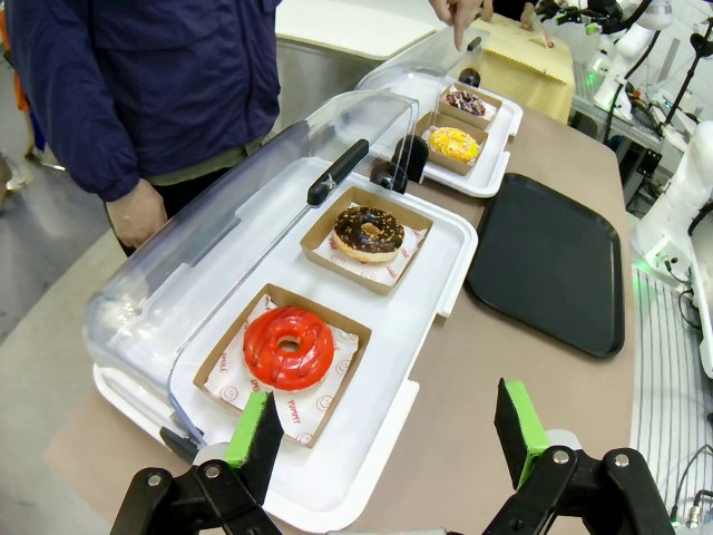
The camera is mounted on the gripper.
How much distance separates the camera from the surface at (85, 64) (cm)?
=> 38.1 centimetres, roughly.
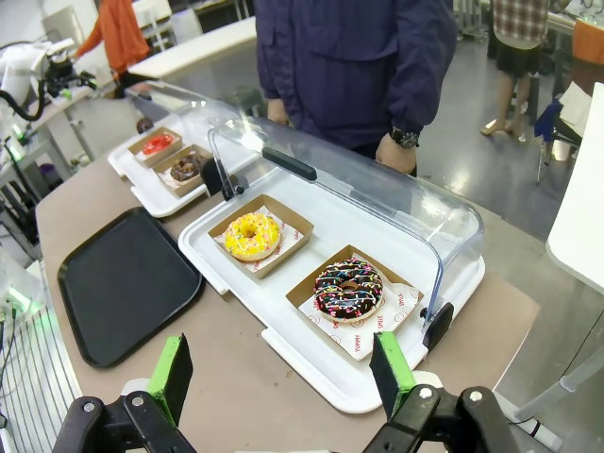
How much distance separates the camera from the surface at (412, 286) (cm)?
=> 44.3 centimetres, roughly.
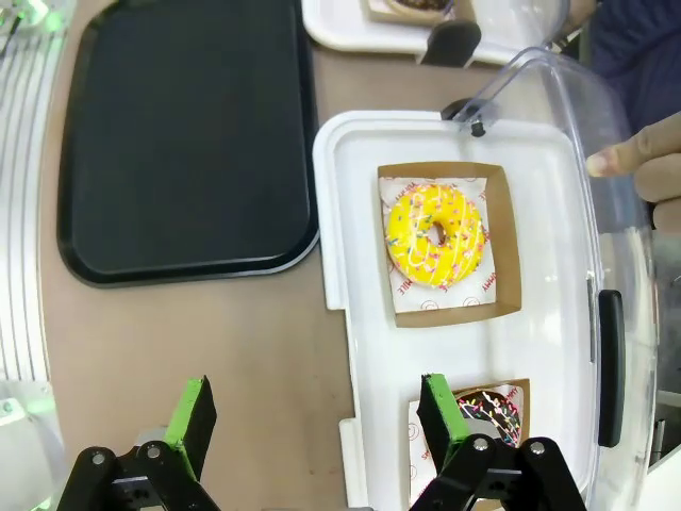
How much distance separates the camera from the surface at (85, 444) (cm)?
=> 30.3 centimetres, roughly.
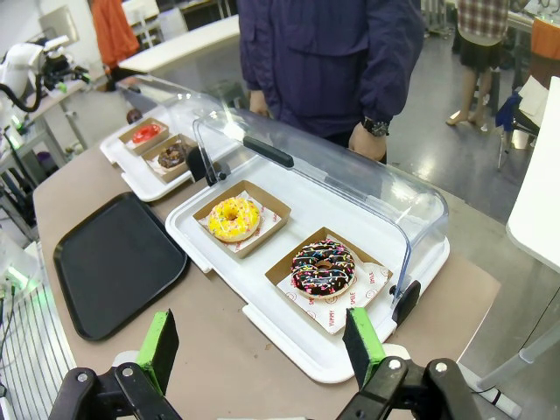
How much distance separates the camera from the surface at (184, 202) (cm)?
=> 62.1 centimetres, roughly.
